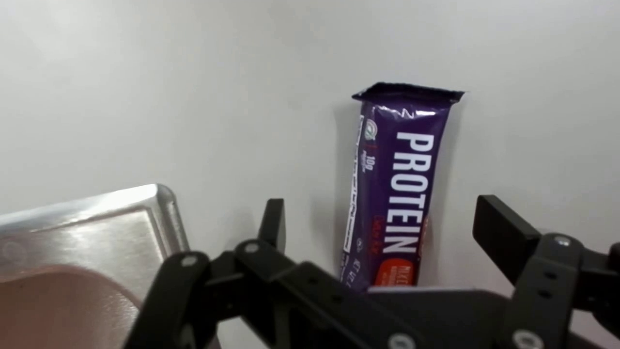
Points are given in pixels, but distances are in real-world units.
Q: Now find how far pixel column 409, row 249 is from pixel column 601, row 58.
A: 129 millimeters.
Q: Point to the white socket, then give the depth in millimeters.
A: No white socket visible.
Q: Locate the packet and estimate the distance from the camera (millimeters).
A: column 402, row 179, 160 millimeters
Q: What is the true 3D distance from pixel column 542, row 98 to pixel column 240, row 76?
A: 146 millimeters.
